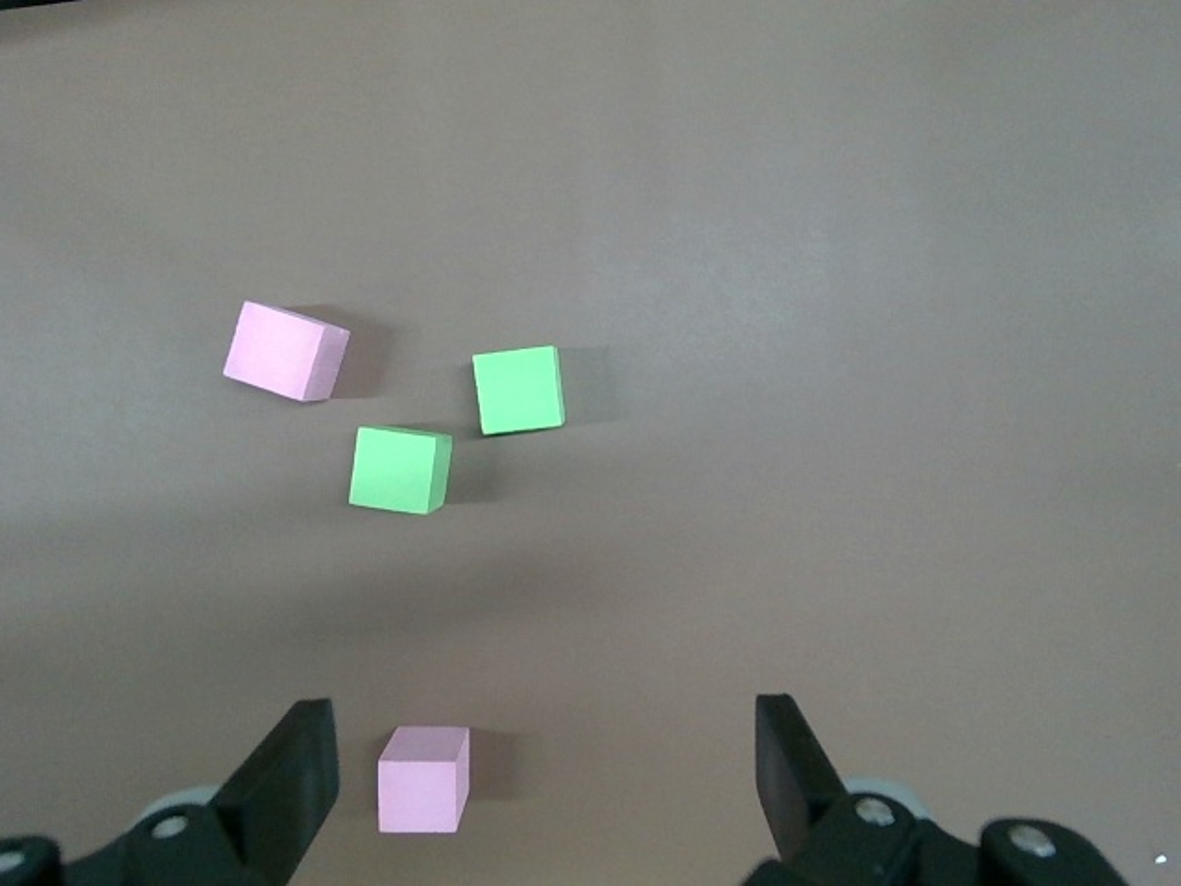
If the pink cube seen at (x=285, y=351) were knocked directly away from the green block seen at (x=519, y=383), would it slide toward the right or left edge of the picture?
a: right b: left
b
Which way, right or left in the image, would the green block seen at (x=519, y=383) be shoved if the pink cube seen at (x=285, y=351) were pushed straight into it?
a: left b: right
b
